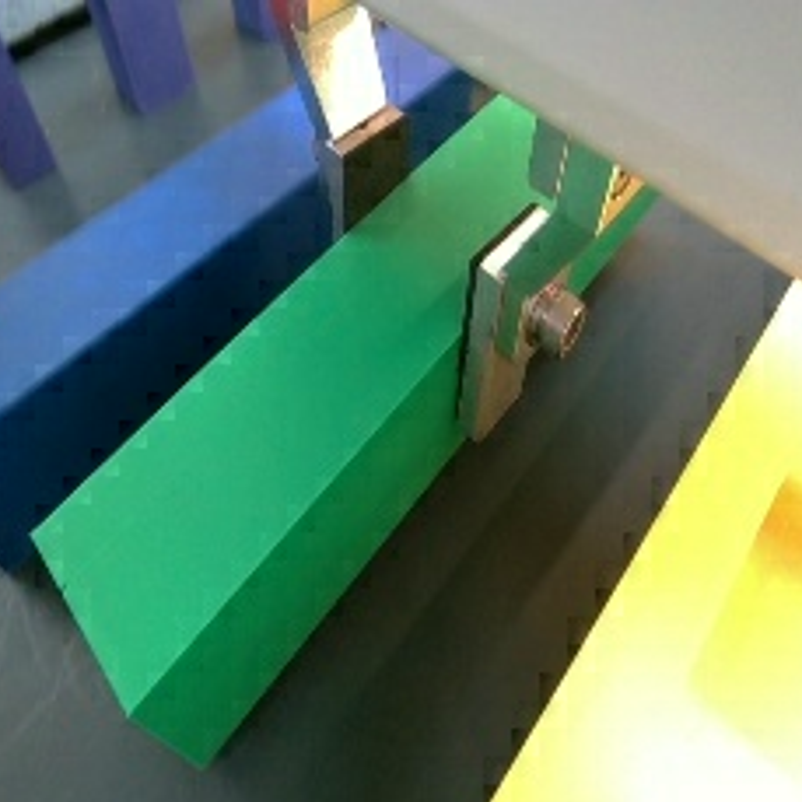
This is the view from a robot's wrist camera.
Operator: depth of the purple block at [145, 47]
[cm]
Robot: About 24.8 centimeters.
